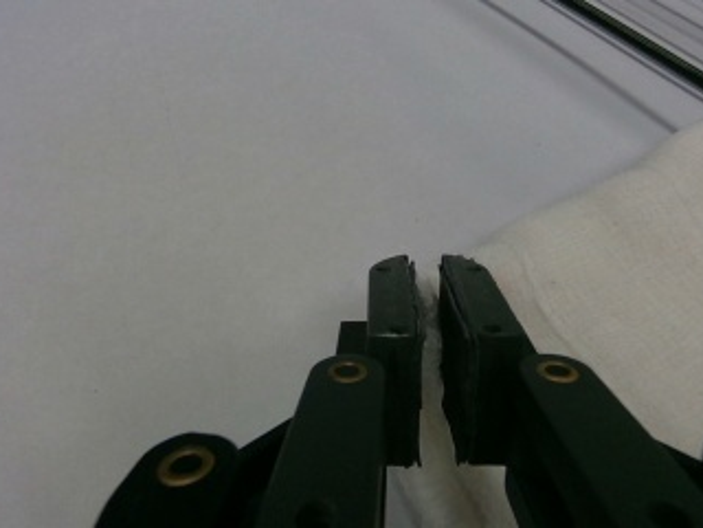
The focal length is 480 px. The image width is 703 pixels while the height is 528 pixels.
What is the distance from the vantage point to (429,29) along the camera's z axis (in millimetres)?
191

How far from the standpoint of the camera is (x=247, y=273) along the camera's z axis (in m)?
0.136

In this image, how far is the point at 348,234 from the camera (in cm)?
14.2

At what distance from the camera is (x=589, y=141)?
0.156m

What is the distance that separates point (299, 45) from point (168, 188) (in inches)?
3.14

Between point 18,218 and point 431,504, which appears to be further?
point 18,218

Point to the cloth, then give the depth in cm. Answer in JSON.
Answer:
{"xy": [664, 287], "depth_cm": 11.1}

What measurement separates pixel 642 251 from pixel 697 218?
0.021 m

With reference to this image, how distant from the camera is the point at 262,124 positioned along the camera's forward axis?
166mm

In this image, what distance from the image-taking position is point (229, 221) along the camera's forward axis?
0.146 metres

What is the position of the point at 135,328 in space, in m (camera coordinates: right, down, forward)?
(-0.057, 0.017, 0.129)

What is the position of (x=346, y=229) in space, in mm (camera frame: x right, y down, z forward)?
(-1, -10, 143)

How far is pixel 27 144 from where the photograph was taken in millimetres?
165

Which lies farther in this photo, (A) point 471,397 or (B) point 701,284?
(B) point 701,284

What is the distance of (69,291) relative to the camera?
13.6 centimetres

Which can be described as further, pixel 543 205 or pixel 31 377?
pixel 543 205

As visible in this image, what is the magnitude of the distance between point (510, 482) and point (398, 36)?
0.558ft
